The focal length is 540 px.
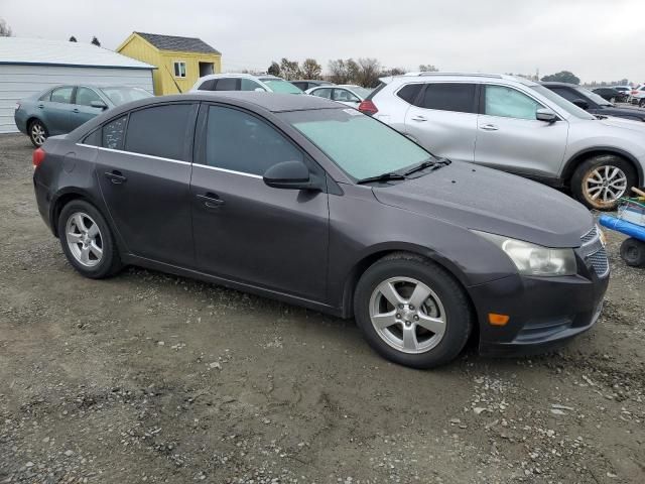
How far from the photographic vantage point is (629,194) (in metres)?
7.08

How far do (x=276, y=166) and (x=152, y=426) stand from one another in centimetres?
166

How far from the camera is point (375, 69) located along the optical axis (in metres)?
45.8

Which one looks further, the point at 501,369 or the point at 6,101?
the point at 6,101

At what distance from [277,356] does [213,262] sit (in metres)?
0.90

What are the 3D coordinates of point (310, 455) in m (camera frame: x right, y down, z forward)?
(-0.06, 1.03, 2.63)

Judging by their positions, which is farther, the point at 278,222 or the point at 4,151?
the point at 4,151

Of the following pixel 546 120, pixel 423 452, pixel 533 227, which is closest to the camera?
pixel 423 452

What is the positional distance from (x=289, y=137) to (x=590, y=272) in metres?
2.05

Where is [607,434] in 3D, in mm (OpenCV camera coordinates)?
(1466, 988, 2787)

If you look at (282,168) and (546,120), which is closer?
(282,168)

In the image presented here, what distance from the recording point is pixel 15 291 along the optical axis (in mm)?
4531

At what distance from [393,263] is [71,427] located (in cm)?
196

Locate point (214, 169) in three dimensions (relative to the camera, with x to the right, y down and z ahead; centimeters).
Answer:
(-78, -52, 388)

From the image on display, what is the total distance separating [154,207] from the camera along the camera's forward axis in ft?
13.6

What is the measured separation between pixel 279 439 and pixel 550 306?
166cm

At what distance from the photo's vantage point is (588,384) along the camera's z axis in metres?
3.23

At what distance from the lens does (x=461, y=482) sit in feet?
8.05

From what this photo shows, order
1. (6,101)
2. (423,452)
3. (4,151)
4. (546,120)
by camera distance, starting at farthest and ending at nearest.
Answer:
(6,101) > (4,151) > (546,120) > (423,452)

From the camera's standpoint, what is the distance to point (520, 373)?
334 cm

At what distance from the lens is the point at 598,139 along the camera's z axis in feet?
23.1

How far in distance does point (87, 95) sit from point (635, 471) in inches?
487

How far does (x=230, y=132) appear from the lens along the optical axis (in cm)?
390
